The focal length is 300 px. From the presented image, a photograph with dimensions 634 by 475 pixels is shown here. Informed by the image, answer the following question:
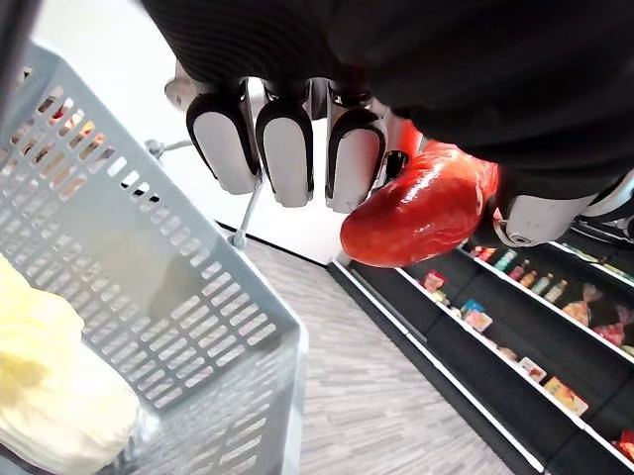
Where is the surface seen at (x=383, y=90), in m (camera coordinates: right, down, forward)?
(0.012, -0.032, 0.062)

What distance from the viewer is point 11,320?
0.571 ft

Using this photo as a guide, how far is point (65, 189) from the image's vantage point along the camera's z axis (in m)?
0.260

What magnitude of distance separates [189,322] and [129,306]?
0.180ft

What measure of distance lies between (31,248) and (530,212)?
36.3 centimetres

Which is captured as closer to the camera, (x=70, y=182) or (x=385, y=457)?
(x=70, y=182)

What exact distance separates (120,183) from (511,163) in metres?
0.301

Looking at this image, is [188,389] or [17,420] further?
[188,389]

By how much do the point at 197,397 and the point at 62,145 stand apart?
0.820 feet

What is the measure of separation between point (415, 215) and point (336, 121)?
4.0cm

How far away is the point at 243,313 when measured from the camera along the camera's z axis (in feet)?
0.943

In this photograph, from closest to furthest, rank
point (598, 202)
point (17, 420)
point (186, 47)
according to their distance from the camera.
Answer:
point (186, 47), point (17, 420), point (598, 202)

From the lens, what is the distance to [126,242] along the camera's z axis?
10.65 inches

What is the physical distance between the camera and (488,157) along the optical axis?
65mm

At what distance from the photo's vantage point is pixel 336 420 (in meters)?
1.207

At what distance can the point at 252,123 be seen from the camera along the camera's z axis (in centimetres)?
10.6

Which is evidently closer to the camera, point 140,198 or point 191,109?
point 191,109

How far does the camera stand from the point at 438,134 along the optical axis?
0.063 m

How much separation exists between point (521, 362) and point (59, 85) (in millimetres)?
2532

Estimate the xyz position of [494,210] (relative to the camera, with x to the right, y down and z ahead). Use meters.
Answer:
(0.064, -0.014, 0.113)

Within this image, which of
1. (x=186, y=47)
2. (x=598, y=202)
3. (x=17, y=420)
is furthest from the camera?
(x=598, y=202)

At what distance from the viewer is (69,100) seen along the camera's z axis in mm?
254

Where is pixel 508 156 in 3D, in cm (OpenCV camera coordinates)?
(3.8, -1.9, 6.2)
